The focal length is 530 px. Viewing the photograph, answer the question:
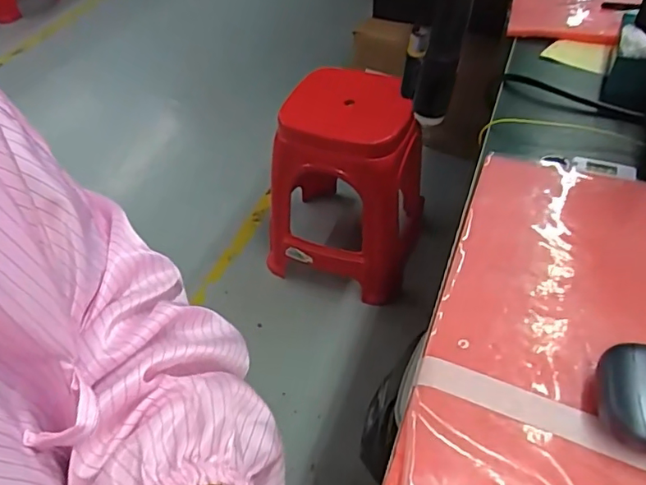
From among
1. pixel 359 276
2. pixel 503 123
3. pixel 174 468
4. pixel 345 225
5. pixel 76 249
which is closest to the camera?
pixel 174 468

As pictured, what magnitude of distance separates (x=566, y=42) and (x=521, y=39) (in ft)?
0.158

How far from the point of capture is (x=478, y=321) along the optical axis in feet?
1.073

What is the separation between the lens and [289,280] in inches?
54.32

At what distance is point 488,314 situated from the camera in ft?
1.085

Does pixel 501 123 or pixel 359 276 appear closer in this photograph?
pixel 501 123

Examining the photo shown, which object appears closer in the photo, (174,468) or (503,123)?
(174,468)

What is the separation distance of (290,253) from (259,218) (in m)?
0.273

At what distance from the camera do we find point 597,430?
274 millimetres

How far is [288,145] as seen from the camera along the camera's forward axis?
114.8cm

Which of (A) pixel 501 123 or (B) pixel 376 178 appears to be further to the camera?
(B) pixel 376 178

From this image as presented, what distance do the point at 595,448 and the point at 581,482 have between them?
0.020m

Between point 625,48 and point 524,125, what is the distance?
0.133 meters

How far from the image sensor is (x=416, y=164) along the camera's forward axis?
135.1cm

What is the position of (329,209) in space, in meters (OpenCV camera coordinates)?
(0.019, -0.101, 1.596)

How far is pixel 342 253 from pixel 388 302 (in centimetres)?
18.9

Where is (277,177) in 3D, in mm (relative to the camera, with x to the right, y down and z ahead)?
(-106, -153, 1233)

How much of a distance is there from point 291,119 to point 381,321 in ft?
1.697

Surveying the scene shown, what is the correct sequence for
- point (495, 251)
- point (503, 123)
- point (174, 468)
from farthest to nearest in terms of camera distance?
point (503, 123) > point (495, 251) > point (174, 468)

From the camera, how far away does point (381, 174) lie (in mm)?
1097

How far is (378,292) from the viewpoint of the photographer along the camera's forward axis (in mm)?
1317

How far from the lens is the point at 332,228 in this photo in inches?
61.88

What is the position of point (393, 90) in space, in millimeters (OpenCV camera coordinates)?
(147, -318, 1107)
